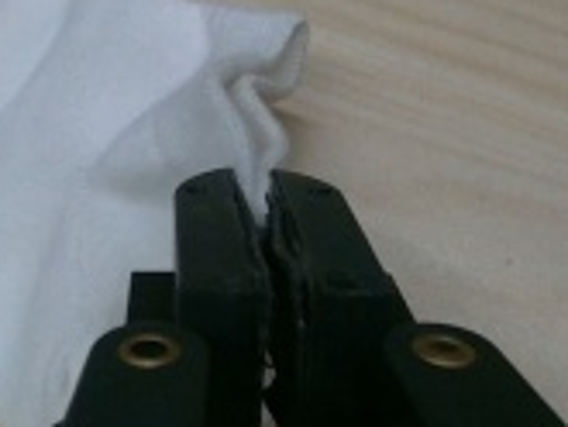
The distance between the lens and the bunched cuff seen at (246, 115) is 13 cm.
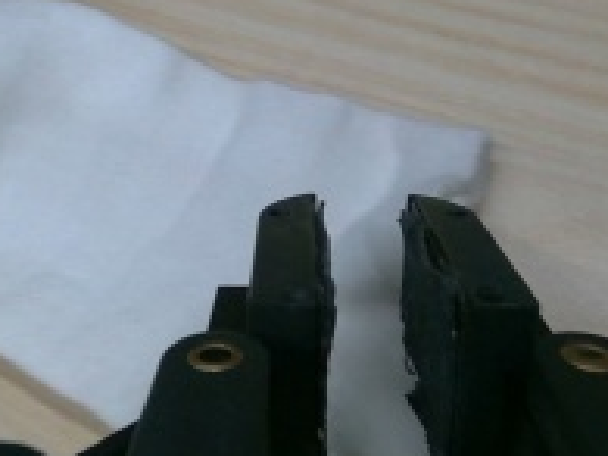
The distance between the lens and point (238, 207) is 15 cm.
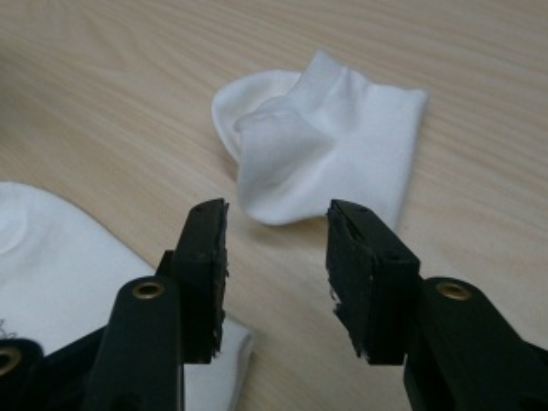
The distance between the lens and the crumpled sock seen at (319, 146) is 17 cm.
